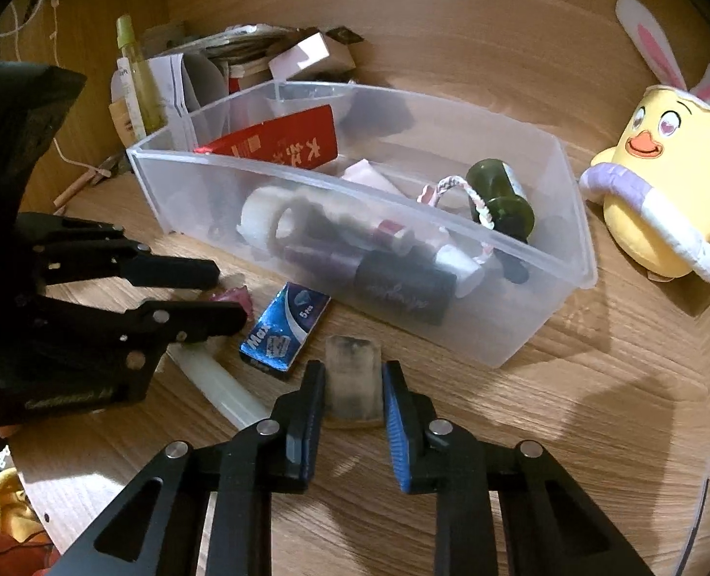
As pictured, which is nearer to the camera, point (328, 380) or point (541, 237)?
point (328, 380)

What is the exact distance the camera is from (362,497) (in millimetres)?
97

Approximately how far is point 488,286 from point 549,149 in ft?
0.513

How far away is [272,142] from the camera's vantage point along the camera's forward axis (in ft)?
0.647

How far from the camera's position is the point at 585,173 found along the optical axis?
0.638 feet

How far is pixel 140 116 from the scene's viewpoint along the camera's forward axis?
25.1cm

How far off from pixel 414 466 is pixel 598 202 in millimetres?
309

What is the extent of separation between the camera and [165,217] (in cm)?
19.1

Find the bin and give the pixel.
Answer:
(355, 179)

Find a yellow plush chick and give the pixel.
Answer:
(666, 184)

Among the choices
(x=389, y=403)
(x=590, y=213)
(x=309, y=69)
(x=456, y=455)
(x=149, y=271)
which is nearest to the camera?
(x=456, y=455)

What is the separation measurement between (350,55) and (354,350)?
1.126 feet

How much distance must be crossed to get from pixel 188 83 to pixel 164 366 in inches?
10.79

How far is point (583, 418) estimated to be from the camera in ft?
0.362

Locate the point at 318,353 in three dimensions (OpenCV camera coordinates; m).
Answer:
(-0.017, 0.031, 0.139)

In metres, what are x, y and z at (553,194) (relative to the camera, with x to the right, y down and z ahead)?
(0.116, -0.056, 0.142)

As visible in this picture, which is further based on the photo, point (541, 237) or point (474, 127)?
point (474, 127)

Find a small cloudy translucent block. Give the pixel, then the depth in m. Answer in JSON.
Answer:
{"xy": [354, 380], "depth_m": 0.115}

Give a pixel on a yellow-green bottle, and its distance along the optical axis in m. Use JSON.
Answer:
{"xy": [137, 87], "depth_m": 0.222}

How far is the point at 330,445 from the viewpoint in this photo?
0.111m

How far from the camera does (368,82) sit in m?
0.305
